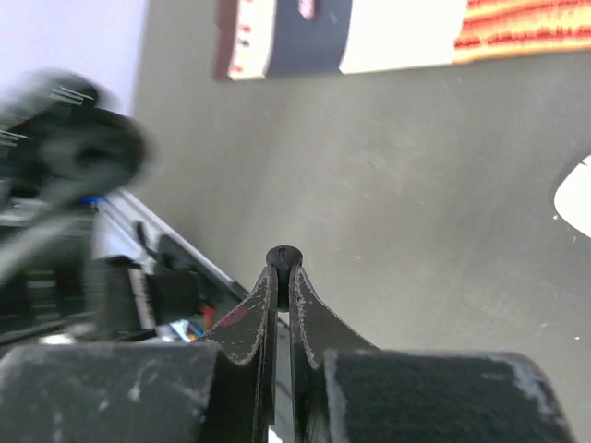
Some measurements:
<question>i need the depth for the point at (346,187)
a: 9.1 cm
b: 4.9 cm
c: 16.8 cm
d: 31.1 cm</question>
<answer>d</answer>
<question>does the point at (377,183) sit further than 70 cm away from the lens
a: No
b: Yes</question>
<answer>a</answer>
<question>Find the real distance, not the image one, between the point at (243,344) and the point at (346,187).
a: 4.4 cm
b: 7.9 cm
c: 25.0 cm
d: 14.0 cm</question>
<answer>c</answer>
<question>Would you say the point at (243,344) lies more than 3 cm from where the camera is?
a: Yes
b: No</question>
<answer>a</answer>
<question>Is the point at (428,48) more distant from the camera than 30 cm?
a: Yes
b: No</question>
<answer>b</answer>
